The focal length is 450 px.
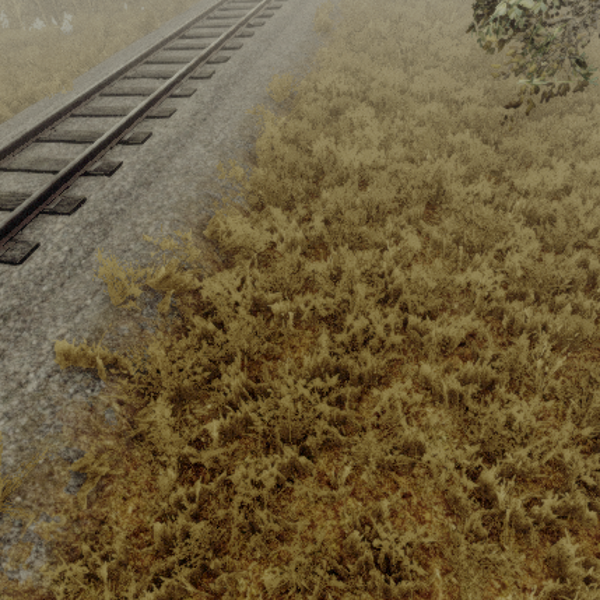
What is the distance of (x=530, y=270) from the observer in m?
5.03

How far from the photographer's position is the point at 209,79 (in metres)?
9.53

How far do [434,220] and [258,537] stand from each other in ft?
15.9

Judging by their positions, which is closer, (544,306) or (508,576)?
(508,576)

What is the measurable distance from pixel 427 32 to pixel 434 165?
7270 millimetres

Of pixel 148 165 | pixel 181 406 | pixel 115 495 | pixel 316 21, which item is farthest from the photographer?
pixel 316 21

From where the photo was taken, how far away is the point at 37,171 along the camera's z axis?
271 inches

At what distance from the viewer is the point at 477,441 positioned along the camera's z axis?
151 inches

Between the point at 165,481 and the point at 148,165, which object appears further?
the point at 148,165

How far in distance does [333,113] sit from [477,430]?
7.33 meters

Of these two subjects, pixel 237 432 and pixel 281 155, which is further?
pixel 281 155

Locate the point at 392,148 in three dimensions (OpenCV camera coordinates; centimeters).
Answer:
(150, -244, 721)

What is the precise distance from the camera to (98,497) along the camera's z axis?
3.79 meters

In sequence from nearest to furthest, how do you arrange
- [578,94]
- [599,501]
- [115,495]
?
[599,501] → [115,495] → [578,94]

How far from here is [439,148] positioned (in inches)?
290

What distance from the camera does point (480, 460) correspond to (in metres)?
3.57

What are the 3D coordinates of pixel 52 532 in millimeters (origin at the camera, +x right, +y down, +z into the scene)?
(-1912, 1796, 3483)

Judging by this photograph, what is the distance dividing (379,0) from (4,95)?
11335mm

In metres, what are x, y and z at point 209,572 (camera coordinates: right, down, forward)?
(-0.68, 2.06, 3.39)

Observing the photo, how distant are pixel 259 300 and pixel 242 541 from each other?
2.56 meters

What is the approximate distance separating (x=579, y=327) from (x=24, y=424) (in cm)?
533

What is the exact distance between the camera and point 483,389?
172 inches

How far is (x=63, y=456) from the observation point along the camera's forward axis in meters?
3.77
